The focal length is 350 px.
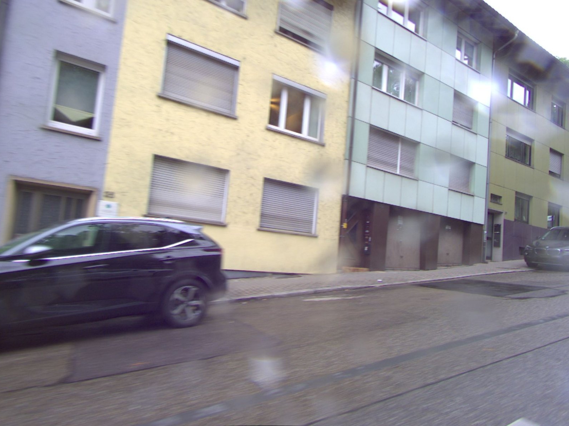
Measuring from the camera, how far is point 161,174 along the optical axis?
8.28 metres

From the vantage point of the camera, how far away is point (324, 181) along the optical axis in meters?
10.9

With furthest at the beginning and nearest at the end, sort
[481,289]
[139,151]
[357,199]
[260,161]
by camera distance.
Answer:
[357,199] → [260,161] → [481,289] → [139,151]

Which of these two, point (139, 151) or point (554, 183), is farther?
point (554, 183)

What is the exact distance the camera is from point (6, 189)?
6.51 metres

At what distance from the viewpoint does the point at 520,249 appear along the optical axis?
14588 millimetres

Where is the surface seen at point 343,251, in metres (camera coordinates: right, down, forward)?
(2.11, 1.35, 12.78)

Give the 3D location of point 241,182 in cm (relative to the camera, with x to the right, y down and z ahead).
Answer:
(-117, -79, 931)

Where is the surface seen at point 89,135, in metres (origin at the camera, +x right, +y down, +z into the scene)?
(-4.17, -1.61, 7.28)

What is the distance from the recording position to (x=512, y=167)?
57.0ft

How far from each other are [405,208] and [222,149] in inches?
305

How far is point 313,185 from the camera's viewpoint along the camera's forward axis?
1084cm

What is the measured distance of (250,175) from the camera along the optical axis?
31.1 feet

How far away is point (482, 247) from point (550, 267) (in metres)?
2.66

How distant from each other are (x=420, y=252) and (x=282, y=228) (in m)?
6.44

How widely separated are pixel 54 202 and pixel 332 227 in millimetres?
7499

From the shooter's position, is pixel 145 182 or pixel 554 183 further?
pixel 554 183

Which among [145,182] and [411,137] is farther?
[411,137]

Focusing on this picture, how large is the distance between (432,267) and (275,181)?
655 centimetres

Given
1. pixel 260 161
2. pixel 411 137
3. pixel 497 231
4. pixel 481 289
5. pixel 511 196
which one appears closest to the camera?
pixel 481 289

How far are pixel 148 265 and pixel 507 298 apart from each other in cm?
695

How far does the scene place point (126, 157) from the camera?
770 cm

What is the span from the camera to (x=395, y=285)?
889cm
